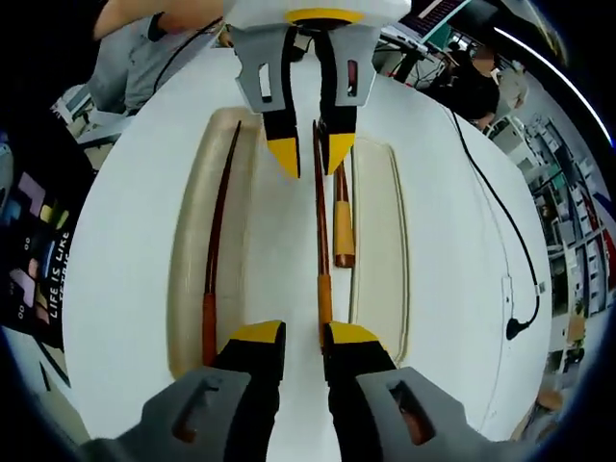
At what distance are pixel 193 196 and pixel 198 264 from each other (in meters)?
0.057

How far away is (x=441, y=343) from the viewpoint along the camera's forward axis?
144 mm

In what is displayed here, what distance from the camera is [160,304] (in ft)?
0.376

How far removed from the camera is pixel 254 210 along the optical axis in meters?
0.156

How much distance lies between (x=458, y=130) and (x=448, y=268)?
34.7 centimetres

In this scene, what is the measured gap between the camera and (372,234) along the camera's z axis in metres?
0.170

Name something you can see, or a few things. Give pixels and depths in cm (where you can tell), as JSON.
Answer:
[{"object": "thin brown chopstick", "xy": [321, 231], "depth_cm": 15.9}, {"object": "black cable", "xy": [514, 226]}, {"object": "wooden-handled utensil", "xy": [343, 226], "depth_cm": 16.0}, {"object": "cream cutlery case", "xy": [185, 289], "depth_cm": 12.3}]

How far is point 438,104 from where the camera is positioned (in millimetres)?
350

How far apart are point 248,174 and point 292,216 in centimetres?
5.4

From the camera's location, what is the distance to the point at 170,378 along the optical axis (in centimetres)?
9.5

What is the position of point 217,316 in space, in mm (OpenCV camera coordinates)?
(-62, 59, 121)

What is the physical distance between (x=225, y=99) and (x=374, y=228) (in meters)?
0.232

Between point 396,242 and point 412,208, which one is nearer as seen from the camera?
point 396,242

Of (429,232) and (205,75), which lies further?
(205,75)

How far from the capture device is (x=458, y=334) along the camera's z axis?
0.495ft

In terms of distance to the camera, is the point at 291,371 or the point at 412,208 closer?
the point at 291,371

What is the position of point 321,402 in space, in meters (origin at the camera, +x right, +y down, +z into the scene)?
(0.012, 0.130, 0.111)

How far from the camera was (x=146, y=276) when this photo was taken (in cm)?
11.9
